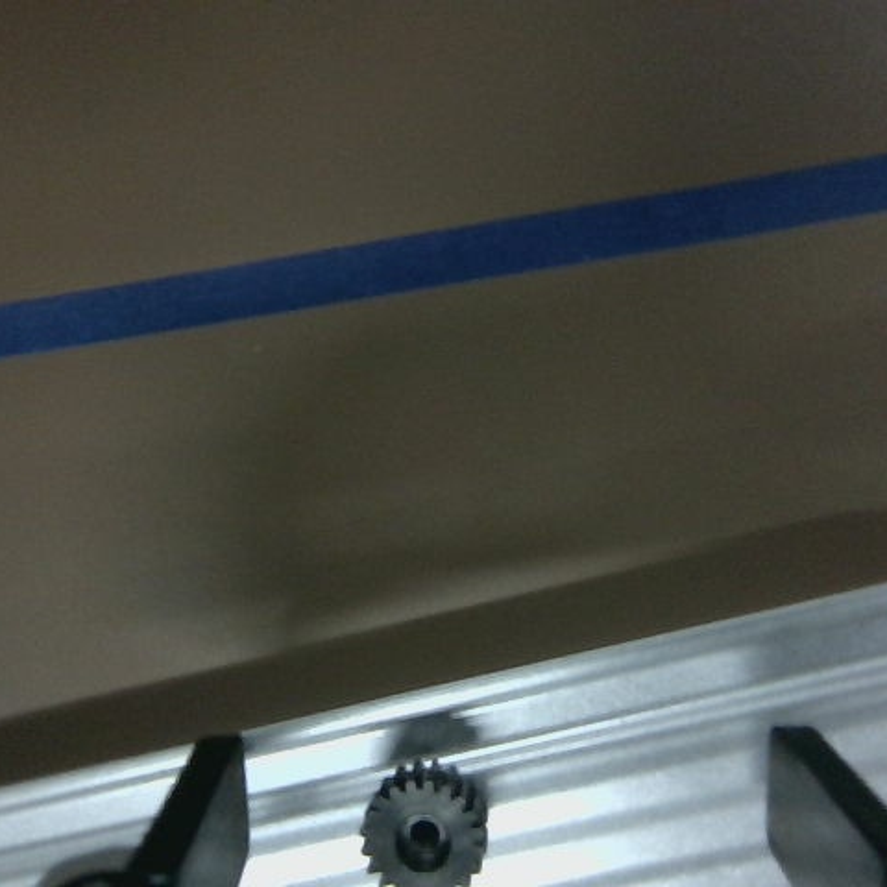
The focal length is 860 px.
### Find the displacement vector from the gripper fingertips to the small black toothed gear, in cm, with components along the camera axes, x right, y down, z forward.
[-1.4, 1.0, -0.9]

